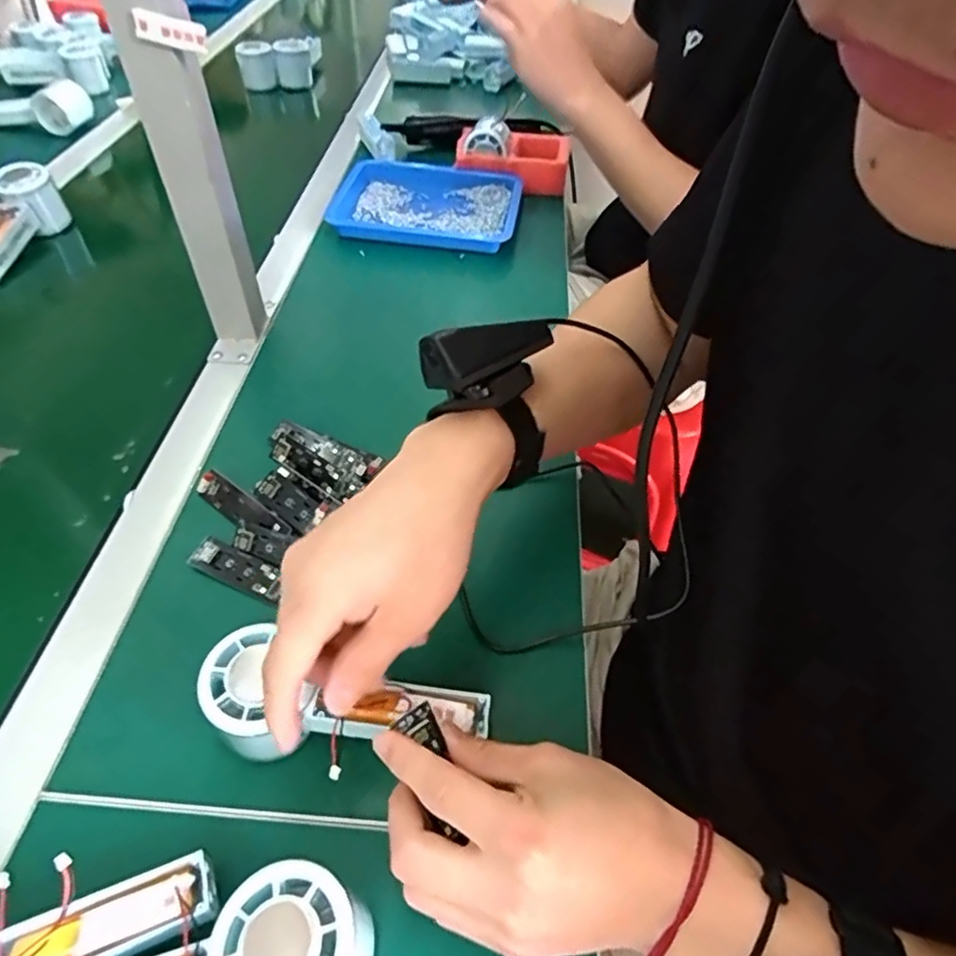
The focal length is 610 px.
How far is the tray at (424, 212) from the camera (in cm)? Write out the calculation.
Endpoints: (333, 196), (518, 217)
True size ≈ 23.3 cm
Size in pixels = sqrt((518 - 333)^2 + (217 - 196)^2) = 186 px
Distance = focal length * true size / size in pixels = 610 * 23.3 / 186 = 76.4 cm
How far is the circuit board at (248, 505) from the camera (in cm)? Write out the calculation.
Endpoints: (205, 471), (289, 534)
True size ≈ 7.7 cm
Size in pixels = sqrt((289 - 205)^2 + (534 - 471)^2) = 105 px
Distance = focal length * true size / size in pixels = 610 * 7.7 / 105 = 44.7 cm
